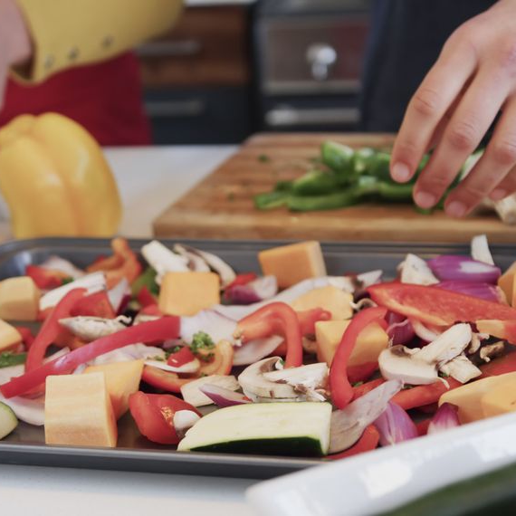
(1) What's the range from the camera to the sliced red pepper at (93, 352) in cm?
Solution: 78.4 centimetres
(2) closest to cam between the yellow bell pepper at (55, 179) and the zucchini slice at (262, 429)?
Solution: the zucchini slice
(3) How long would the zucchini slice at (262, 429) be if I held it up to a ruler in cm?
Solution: 7.0 centimetres
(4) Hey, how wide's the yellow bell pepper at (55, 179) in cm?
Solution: 8.3 centimetres
